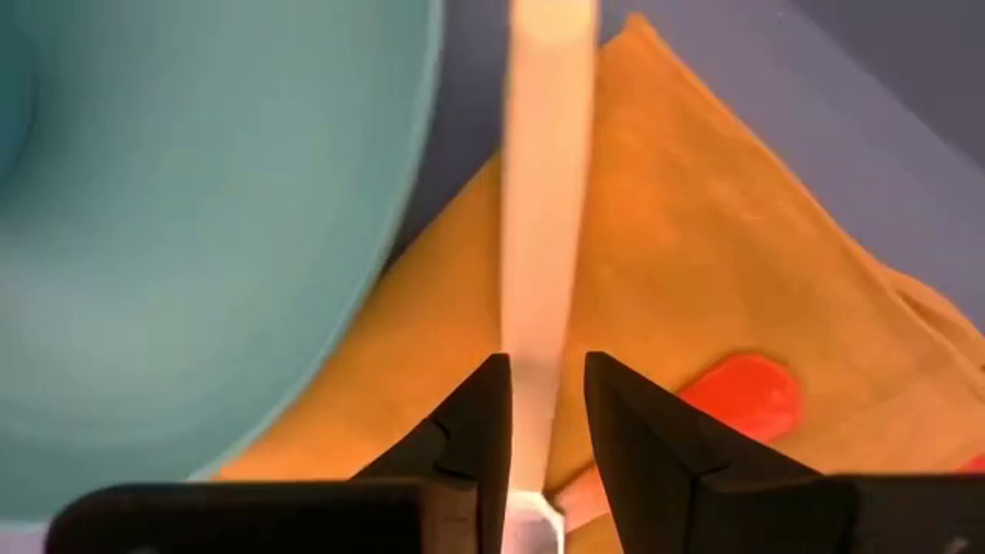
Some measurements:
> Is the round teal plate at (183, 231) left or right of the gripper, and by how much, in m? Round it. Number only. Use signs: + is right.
-0.10
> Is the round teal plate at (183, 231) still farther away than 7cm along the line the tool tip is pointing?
no
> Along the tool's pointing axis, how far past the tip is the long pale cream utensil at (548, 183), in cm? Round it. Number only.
1
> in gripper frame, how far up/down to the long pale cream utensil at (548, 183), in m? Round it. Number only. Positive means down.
-0.04
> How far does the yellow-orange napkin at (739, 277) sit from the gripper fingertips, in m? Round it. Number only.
0.05
